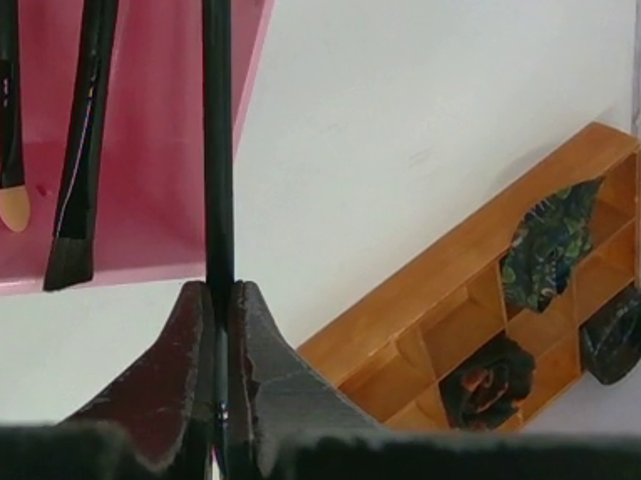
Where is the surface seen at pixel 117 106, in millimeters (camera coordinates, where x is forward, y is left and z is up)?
(204, 59, 39)

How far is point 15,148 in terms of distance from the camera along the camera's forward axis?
0.162 m

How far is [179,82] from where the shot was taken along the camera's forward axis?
0.602ft

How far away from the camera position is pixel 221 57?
0.421 ft

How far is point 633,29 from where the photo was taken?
2.102 ft

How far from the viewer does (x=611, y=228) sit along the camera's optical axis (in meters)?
0.690

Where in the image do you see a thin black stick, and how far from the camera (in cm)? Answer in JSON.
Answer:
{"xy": [216, 59], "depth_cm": 12.8}

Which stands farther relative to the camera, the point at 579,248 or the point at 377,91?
the point at 579,248

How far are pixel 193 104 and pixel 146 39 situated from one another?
31 mm

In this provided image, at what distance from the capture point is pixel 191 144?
181mm

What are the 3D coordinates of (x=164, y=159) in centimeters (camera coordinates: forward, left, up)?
(19.1, 4.2, 2.2)

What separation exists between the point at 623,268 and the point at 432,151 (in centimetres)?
28.3

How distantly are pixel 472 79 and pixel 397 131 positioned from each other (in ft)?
0.244

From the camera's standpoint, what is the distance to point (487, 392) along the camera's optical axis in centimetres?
65.6

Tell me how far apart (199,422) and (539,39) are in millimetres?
557

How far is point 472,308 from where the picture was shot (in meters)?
0.666

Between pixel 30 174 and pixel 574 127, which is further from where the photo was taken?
pixel 574 127
